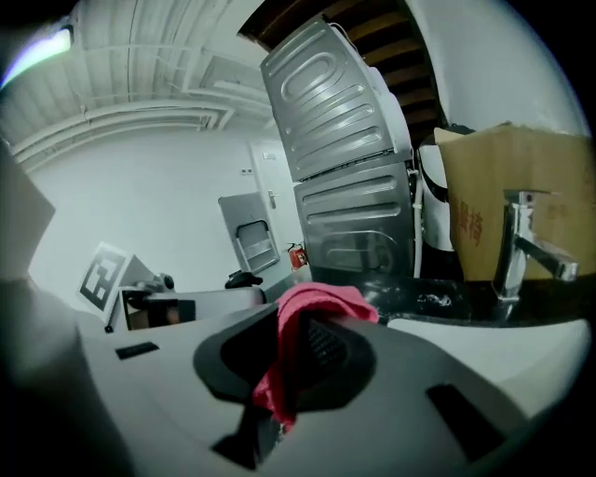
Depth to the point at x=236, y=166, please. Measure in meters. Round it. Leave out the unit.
2.0
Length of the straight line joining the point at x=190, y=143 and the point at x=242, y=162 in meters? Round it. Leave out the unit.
0.8
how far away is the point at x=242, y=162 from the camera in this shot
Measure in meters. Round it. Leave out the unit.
2.0
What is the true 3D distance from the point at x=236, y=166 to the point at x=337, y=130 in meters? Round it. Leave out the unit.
2.0
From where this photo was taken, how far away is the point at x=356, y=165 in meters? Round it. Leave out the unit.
0.5
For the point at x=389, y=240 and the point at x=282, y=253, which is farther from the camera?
point at x=282, y=253
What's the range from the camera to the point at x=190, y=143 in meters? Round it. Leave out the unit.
1.5
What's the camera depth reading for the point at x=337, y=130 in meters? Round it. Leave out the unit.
0.5
